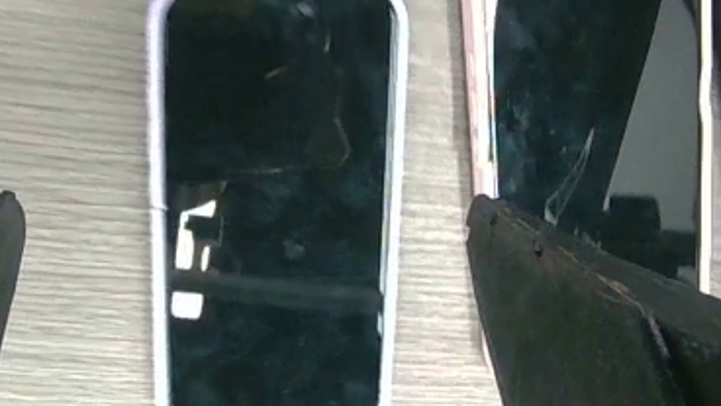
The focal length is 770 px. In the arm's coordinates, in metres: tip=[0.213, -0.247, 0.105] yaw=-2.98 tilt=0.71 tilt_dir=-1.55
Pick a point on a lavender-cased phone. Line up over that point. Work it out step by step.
Lavender-cased phone: at (279, 206)
Going straight down, the gripper lands at: (212, 139)
Error right in the image ≈ 0.020 m
Error up in the image ≈ -0.021 m
Image right, in the arm's axes = (cos(yaw), sin(yaw)) = (cos(-2.98), sin(-2.98)) = (-0.987, -0.161)
Image up, in the arm's axes = (-sin(yaw), cos(yaw)) = (0.161, -0.987)
Move = error right * image right + error up * image up = 0.020 * (-0.987, -0.161) + (-0.021) * (0.161, -0.987) = (-0.023, 0.018) m
New position = tip + move = (0.213, -0.247) + (-0.023, 0.018) = (0.190, -0.229) m
Distance to move = sqrt((-0.023)^2 + 0.018^2) = 0.029 m
Lined up to begin with (within 0.02 m)? 0.029 >= 0.02, so no
